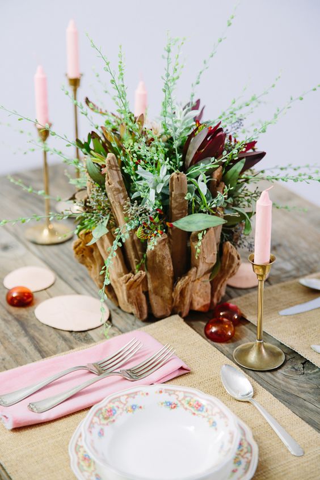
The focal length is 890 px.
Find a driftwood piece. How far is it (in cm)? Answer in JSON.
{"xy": [118, 205], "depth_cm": 124.2}
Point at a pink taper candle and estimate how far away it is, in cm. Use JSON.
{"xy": [263, 228], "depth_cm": 111.1}
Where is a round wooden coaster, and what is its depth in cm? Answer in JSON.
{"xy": [71, 312], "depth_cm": 133.1}
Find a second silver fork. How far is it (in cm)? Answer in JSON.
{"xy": [124, 373], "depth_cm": 114.8}
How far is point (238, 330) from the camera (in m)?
1.281
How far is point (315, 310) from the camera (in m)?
1.310
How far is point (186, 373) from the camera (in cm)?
116.8
